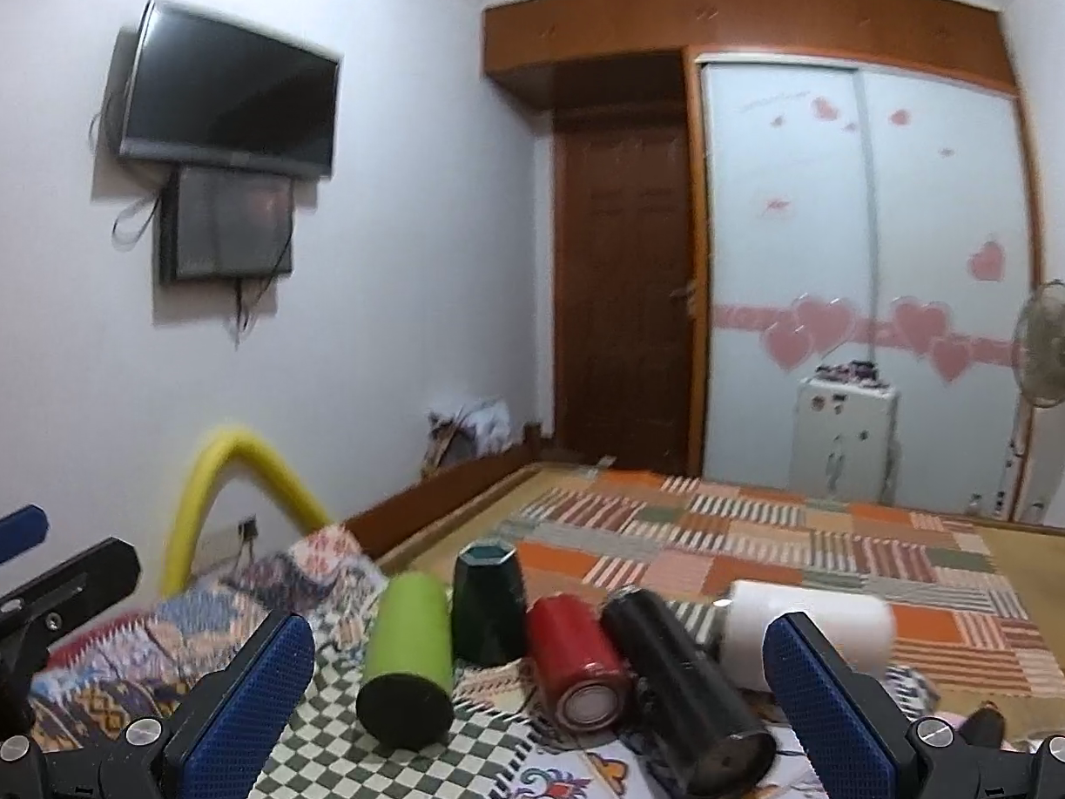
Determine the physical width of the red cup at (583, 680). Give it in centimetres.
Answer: Around 5.6 cm across.
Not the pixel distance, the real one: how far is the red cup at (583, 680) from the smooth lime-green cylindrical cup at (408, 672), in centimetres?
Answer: It's about 11.0 cm.
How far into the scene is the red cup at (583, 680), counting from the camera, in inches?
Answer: Looks like 12.8 in.
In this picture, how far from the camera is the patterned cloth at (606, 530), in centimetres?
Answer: 115.8 cm, roughly.
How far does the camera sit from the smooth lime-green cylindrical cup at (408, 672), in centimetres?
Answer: Approximately 31.2 cm.
